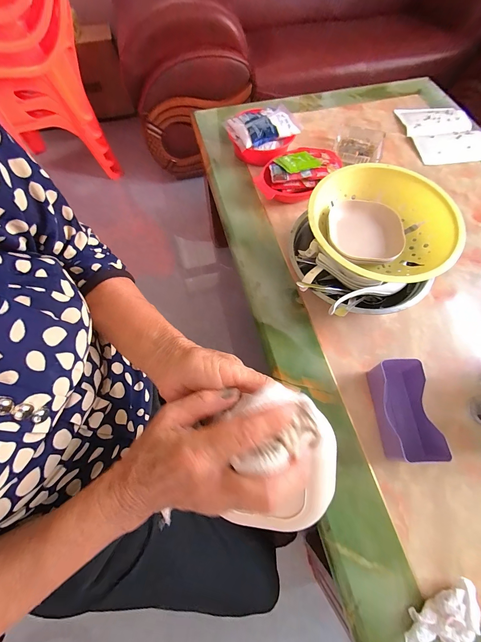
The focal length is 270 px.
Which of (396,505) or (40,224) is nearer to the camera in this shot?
(40,224)

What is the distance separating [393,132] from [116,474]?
3.238ft

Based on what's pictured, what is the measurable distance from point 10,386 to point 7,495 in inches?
3.90

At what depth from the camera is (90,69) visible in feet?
4.644

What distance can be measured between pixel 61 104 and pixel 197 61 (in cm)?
57.8

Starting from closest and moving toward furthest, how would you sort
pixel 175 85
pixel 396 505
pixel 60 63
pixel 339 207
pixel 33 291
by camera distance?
1. pixel 33 291
2. pixel 396 505
3. pixel 339 207
4. pixel 60 63
5. pixel 175 85

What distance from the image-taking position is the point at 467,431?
0.446 meters

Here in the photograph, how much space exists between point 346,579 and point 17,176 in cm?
57.3

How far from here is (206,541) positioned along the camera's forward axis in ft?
1.237

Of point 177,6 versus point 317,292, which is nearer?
point 317,292

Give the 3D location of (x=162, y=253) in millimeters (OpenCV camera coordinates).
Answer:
(-478, -410, 1669)

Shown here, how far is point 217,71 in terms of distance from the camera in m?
1.120

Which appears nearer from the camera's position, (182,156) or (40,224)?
(40,224)

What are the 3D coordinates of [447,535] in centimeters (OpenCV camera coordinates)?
(28.9, 29.9, 38.1)

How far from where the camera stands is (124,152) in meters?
1.505

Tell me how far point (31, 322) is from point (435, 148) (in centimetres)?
98.0

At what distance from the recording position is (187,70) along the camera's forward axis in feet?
3.947

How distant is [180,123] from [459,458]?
1347 mm

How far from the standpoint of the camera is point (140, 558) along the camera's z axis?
0.321 metres

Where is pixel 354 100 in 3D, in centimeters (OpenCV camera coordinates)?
(34.5, -66.9, 83.1)

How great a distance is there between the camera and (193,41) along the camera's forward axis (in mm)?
1095

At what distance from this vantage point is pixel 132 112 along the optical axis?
1.513m

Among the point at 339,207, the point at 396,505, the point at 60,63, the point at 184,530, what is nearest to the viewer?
the point at 184,530
